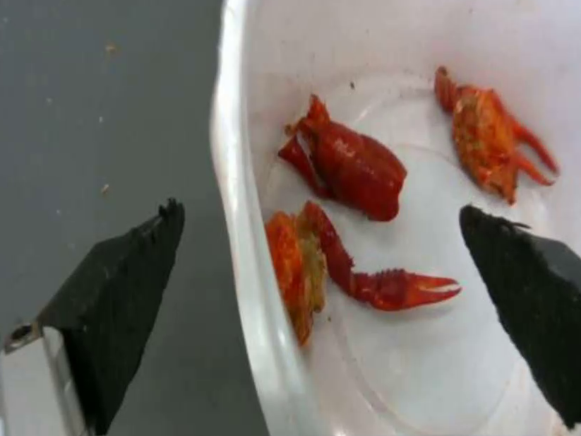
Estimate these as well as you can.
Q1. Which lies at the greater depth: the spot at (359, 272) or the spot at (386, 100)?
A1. spot at (386, 100)

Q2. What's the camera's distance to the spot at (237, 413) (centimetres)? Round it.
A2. 14

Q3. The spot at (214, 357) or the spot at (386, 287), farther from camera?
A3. spot at (386, 287)

